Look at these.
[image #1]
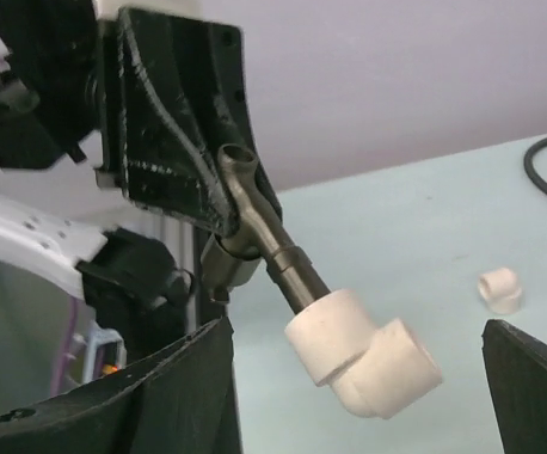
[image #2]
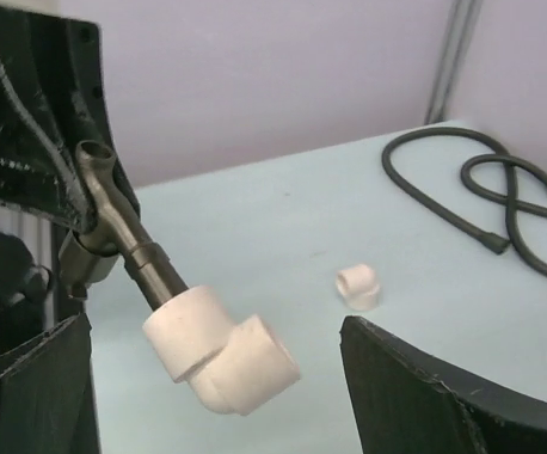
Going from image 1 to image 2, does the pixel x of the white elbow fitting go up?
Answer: no
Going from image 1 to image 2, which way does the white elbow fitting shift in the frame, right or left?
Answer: left
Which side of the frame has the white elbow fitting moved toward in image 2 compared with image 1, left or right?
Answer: left
